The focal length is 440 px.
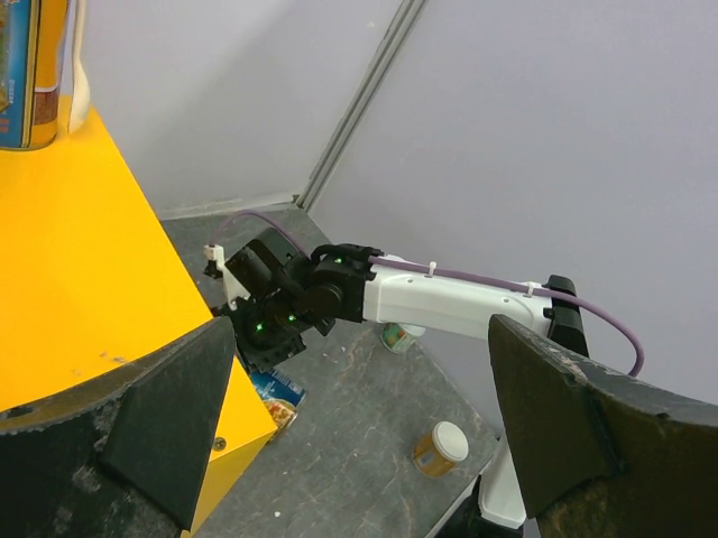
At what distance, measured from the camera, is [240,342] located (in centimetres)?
52.8

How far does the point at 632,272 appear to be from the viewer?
2.357 ft

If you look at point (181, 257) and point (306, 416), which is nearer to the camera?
point (306, 416)

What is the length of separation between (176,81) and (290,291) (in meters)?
0.414

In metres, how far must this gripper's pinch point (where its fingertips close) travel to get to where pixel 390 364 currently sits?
0.735

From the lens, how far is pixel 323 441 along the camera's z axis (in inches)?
26.32

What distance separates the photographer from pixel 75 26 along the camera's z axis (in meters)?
0.287

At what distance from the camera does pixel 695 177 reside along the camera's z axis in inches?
25.37

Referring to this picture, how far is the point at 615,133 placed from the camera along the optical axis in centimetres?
69.7

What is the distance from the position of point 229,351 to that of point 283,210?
938mm

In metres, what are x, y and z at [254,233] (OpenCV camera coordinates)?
(-0.240, -0.074, 0.939)

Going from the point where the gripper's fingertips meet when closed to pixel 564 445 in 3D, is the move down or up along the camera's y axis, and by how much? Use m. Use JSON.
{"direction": "down", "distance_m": 0.018}

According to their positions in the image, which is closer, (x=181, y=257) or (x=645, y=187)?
(x=645, y=187)

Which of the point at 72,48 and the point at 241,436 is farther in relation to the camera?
the point at 72,48

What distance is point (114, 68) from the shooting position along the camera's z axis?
581 mm

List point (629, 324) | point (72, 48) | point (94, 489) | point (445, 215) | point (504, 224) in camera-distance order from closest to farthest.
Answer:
point (94, 489) → point (72, 48) → point (629, 324) → point (504, 224) → point (445, 215)

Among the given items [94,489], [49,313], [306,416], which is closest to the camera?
[94,489]

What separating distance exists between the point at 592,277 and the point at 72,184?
0.756 metres

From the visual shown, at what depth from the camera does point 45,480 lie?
63 millimetres

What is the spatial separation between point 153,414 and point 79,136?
0.345 m

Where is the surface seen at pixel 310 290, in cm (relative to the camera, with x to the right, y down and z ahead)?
(-5.7, 2.3, 44.9)

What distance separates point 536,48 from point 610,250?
14.47 inches

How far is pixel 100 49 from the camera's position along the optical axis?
1.813 ft

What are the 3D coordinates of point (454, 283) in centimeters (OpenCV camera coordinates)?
(8.6, 1.4, 42.6)

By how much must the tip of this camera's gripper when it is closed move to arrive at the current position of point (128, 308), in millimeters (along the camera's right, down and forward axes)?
(-142, 6, 116)

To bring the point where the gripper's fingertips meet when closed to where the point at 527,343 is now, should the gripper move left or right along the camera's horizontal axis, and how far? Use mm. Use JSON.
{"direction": "right", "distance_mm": 44}

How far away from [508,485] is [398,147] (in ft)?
2.246
